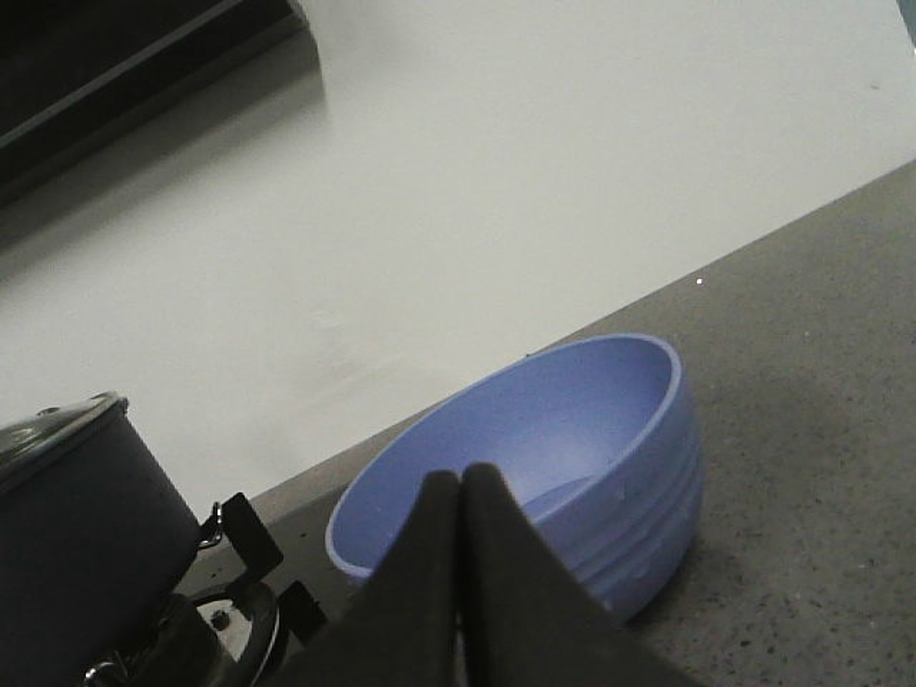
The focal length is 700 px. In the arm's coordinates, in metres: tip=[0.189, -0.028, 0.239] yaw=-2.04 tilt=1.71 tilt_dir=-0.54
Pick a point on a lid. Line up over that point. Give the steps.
Lid: pixel (72, 421)
Where the gripper would land: below the image
Error right in the image ≈ -0.173 m
Error up in the image ≈ 0.189 m
Image right, in the arm's axes = (cos(yaw), sin(yaw)) = (cos(-2.04), sin(-2.04)) = (-0.452, -0.892)
Image up, in the arm's axes = (-sin(yaw), cos(yaw)) = (0.892, -0.452)
Move = error right * image right + error up * image up = -0.173 * (-0.452, -0.892) + 0.189 * (0.892, -0.452) = (0.247, 0.069) m
New position = tip + move = (0.189, -0.028) + (0.247, 0.069) = (0.436, 0.041) m
Distance to move = sqrt(0.247^2 + 0.069^2) = 0.256 m
Lined up already (within 0.02 m)? 0.256 >= 0.02, so no
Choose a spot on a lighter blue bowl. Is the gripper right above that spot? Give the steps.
Lighter blue bowl: pixel (587, 425)
Where the gripper would land: below the image
Error right in the image ≈ 0.023 m
Error up in the image ≈ 0.204 m
Image right, in the arm's axes = (cos(yaw), sin(yaw)) = (cos(-2.04), sin(-2.04)) = (-0.452, -0.892)
Image up, in the arm's axes = (-sin(yaw), cos(yaw)) = (0.892, -0.452)
Move = error right * image right + error up * image up = 0.023 * (-0.452, -0.892) + 0.204 * (0.892, -0.452) = (0.172, -0.113) m
New position = tip + move = (0.189, -0.028) + (0.172, -0.113) = (0.361, -0.141) m
Distance to move = sqrt(0.172^2 + (-0.113)^2) = 0.206 m
Lined up (within 0.02 m)? 0.206 >= 0.02, so no
